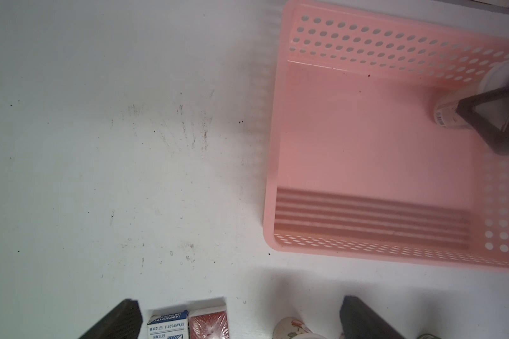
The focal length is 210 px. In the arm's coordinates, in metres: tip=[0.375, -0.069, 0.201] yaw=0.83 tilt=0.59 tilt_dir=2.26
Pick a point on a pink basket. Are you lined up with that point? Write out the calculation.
Pink basket: pixel (384, 186)
Where the gripper would land: (229, 244)
Gap right in the image ≈ 0.223 m
Gap up in the image ≈ 0.074 m
Image right, in the arm's axes = (cos(yaw), sin(yaw)) = (cos(0.83), sin(0.83)) = (0.675, 0.738)
Image up, in the arm's axes = (-sin(yaw), cos(yaw)) = (-0.738, 0.675)
Move = gap right × image right + gap up × image up = 0.223 × (0.675, 0.738) + 0.074 × (-0.738, 0.675) = (0.096, 0.215) m
Target = tip + move = (0.375, -0.069) + (0.096, 0.215) = (0.471, 0.146) m
Length of the move = √(0.096² + 0.215²) = 0.235 m
Lined up (within 0.02 m)? 0.235 ≥ 0.02, so no
